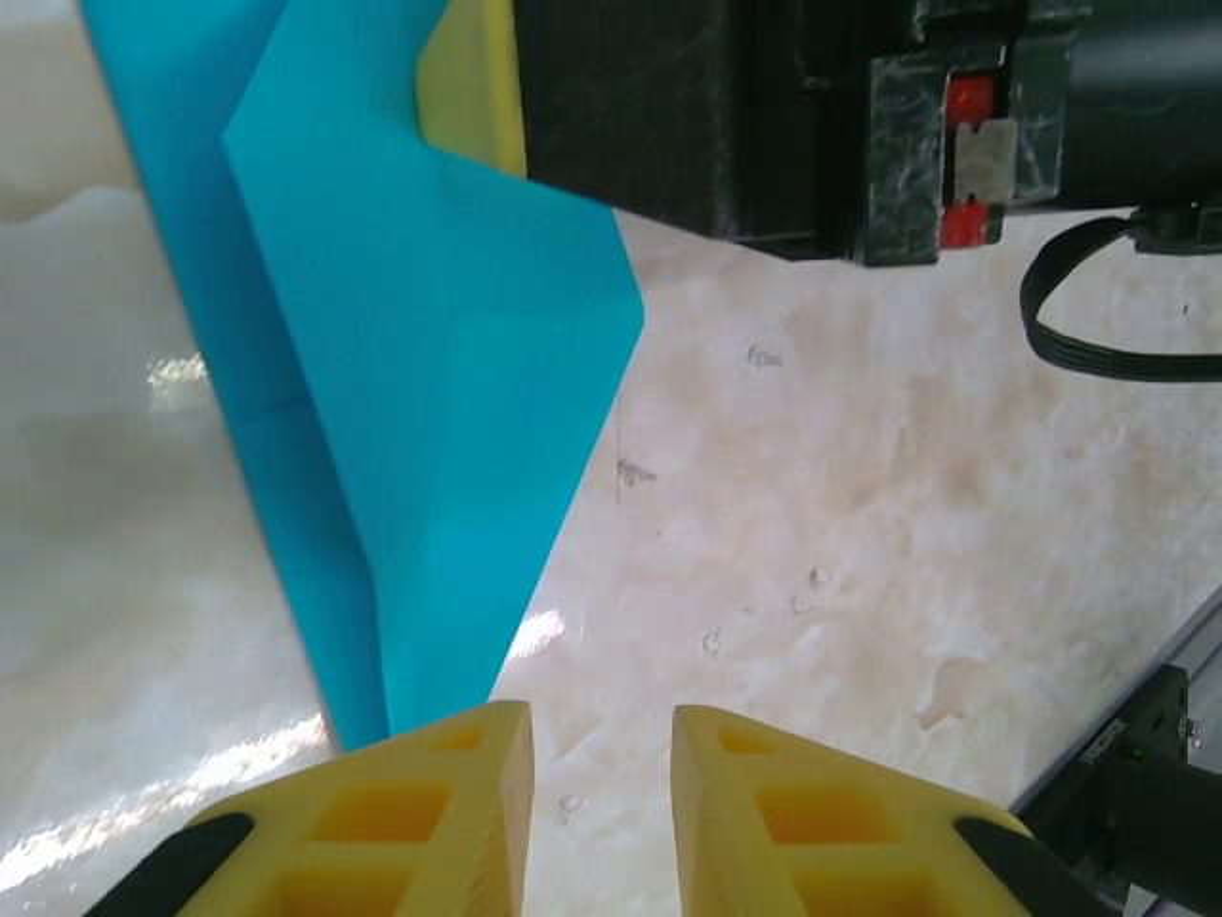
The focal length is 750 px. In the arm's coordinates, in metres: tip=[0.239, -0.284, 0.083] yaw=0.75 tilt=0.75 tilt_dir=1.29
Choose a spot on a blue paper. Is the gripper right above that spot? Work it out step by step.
Blue paper: at (417, 319)
Spot straight below the gripper: (380, 610)
Error right in the picture ≈ 0.009 m
Error up in the picture ≈ 0.058 m
Picture right, in the arm's axes = (cos(yaw), sin(yaw)) = (cos(0.75), sin(0.75)) = (0.732, 0.682)
Picture up, in the arm's axes = (-sin(yaw), cos(yaw)) = (-0.682, 0.732)
Move = error right · picture right + error up · picture up = 0.009 · (0.732, 0.682) + 0.058 · (-0.682, 0.732) = (-0.033, 0.049) m
Goal = tip + move = (0.239, -0.284) + (-0.033, 0.049) = (0.206, -0.235) m
Length of the move = √((-0.033)² + 0.049²) = 0.059 m
Lined up (within 0.02 m)? 0.059 ≥ 0.02, so no
